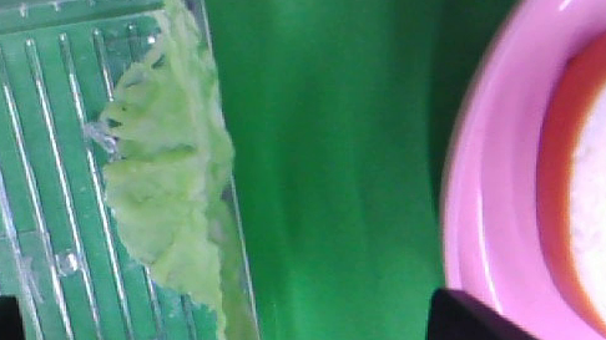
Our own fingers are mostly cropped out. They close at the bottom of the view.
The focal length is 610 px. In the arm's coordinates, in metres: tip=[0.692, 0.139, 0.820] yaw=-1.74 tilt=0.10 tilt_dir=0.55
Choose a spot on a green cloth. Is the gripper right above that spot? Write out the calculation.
Green cloth: at (357, 14)
Going straight down, the gripper lands at: (235, 199)
Offset right in the image: about 0.036 m
Offset up in the image: about 0.059 m
Image right, in the arm's axes = (cos(yaw), sin(yaw)) = (cos(-1.74), sin(-1.74)) = (-0.168, -0.986)
Image up, in the arm's axes = (-sin(yaw), cos(yaw)) = (0.986, -0.168)
Move = offset right * image right + offset up * image up = 0.036 * (-0.168, -0.986) + 0.059 * (0.986, -0.168) = (0.052, -0.045) m
New position = tip + move = (0.692, 0.139) + (0.052, -0.045) = (0.744, 0.094) m
Length of the move = sqrt(0.052^2 + (-0.045)^2) = 0.069 m
Lined up (within 0.02 m)? 0.069 >= 0.02, so no
